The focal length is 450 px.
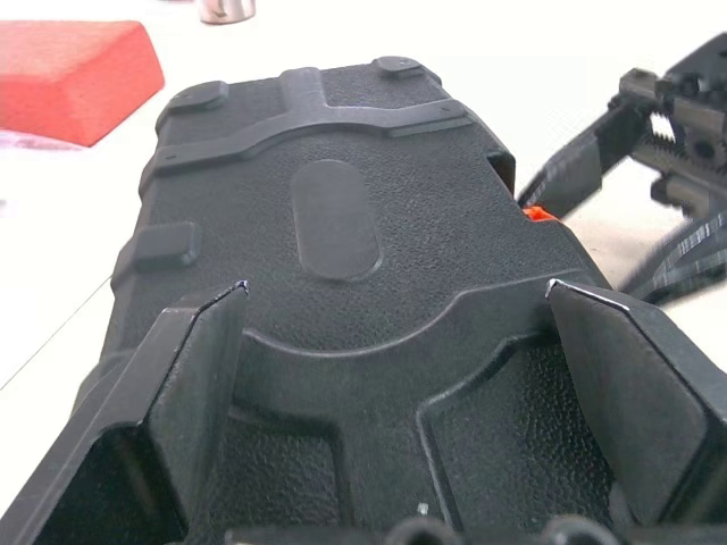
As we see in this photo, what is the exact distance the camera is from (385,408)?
88mm

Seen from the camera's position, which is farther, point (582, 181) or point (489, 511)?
point (582, 181)

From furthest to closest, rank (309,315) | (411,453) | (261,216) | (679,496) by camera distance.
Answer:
(261,216)
(309,315)
(411,453)
(679,496)

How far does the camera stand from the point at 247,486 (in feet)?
0.26

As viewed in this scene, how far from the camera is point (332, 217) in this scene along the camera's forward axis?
5.02 inches

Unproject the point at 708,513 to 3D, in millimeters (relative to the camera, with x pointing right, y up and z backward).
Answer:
(46, -32, -59)

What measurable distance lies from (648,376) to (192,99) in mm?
175

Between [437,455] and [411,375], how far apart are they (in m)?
0.02

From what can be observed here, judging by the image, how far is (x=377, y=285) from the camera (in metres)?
0.11

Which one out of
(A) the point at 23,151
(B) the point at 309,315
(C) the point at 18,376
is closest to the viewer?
(B) the point at 309,315

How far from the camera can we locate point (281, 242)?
12.3 cm

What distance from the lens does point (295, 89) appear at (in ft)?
0.57

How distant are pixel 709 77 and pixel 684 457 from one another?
0.14 metres

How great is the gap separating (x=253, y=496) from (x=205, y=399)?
0.02m

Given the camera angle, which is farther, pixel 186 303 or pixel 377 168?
pixel 377 168

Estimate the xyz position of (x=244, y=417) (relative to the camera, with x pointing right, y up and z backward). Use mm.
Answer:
(-23, -28, -88)

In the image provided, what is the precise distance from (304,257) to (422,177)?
0.150 ft

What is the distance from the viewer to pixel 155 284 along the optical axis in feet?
0.37

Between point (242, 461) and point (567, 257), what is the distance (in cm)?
8.8

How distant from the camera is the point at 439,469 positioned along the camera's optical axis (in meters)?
0.08

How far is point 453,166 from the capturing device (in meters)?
0.14

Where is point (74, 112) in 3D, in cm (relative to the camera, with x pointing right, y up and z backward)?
(-17.2, 9.7, -26.6)

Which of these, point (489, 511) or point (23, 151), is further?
point (23, 151)
